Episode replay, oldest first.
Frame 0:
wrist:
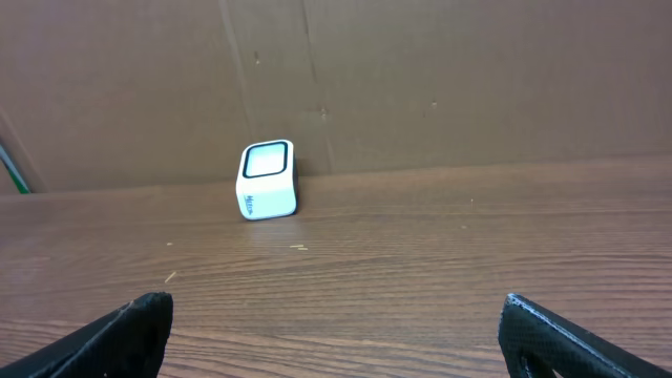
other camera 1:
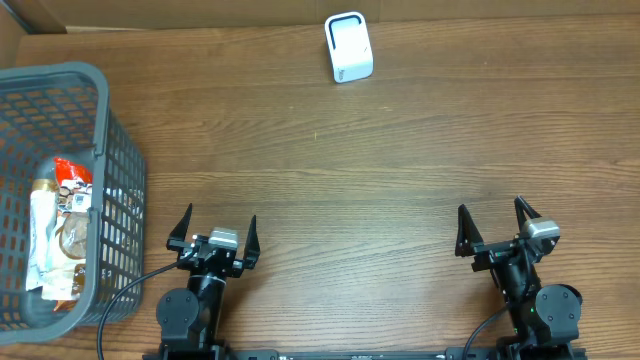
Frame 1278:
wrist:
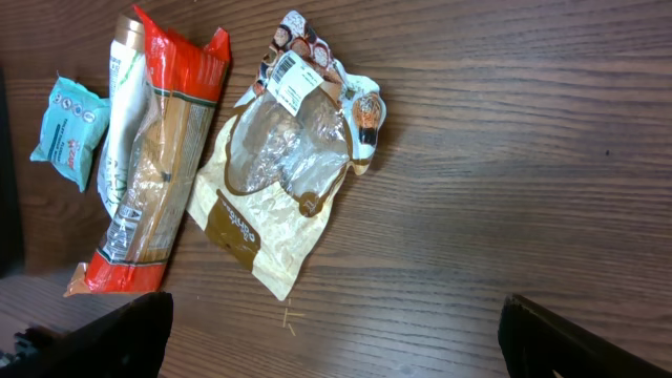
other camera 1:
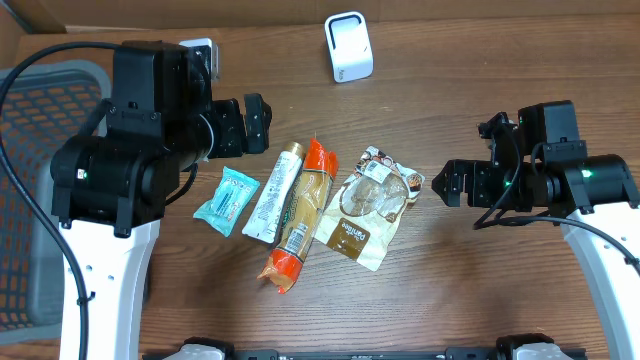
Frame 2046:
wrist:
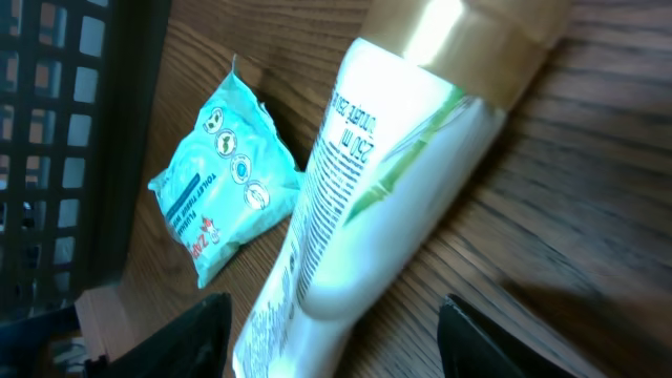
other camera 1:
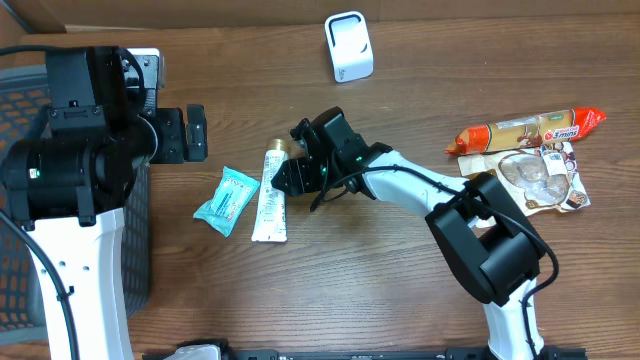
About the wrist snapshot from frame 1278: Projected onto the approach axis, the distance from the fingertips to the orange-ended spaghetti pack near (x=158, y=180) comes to 227 mm.
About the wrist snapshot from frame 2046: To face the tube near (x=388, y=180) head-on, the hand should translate 15 mm to the right and 35 mm up.
